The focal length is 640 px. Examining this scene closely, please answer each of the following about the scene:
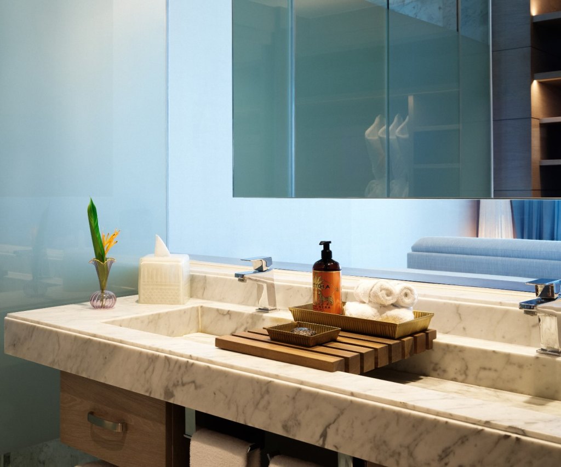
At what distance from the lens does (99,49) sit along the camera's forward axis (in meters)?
2.15

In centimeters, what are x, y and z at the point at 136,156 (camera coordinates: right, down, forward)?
(-51, -27, 228)

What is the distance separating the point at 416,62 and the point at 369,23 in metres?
0.21

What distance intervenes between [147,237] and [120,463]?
923 mm

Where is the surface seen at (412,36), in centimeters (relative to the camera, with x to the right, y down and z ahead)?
(35, -52, 170)

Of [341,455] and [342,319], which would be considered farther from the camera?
[342,319]

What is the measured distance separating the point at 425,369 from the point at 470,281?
0.96 feet

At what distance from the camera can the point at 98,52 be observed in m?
2.15

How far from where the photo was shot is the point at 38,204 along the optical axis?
6.55 ft

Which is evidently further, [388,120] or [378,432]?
[388,120]

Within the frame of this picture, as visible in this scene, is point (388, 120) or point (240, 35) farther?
point (240, 35)

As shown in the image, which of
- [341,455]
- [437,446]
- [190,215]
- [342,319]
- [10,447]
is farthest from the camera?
[190,215]

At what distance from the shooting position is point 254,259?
1935 millimetres

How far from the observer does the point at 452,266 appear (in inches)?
67.3

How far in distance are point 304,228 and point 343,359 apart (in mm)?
838

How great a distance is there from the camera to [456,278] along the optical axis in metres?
1.70

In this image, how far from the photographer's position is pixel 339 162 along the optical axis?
1910 mm

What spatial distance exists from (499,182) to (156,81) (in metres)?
1.35

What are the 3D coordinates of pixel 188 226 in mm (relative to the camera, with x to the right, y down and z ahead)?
(-344, -25, 2406)

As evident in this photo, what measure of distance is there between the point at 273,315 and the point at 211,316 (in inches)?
10.1

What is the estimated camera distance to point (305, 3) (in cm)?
200

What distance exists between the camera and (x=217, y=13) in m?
2.29

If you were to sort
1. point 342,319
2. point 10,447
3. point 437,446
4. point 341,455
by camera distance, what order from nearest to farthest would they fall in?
point 437,446 → point 341,455 → point 342,319 → point 10,447
